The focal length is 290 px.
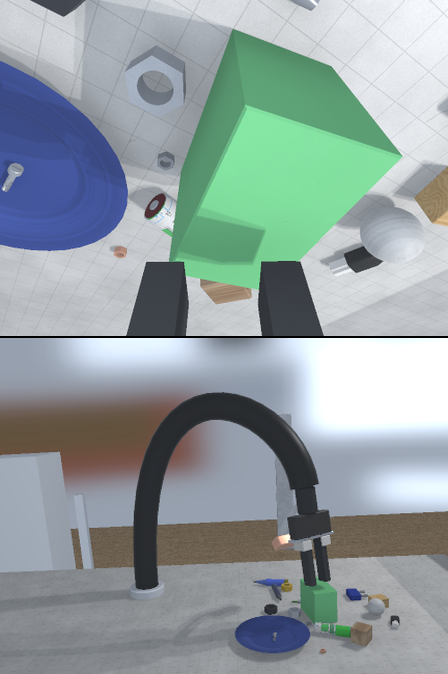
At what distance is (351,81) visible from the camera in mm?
148

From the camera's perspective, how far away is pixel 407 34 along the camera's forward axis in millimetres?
135

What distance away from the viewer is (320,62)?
142mm

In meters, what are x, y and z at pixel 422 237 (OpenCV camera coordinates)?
(0.121, 0.043, 0.183)

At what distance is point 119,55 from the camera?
136 millimetres

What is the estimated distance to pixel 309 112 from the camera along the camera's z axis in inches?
3.48

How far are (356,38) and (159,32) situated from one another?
8.8 cm

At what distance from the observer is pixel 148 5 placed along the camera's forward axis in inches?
4.86

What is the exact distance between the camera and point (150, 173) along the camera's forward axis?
0.600ft

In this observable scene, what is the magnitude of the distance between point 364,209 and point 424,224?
52 millimetres

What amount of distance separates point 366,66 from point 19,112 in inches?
6.86

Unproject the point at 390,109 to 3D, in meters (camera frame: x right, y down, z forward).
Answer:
(0.087, -0.030, 0.159)

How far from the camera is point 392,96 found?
15.4 cm

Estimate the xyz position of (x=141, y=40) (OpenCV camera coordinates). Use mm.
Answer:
(-38, -58, 132)

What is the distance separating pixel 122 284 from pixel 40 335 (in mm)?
188

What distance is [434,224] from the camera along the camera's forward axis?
0.221 m
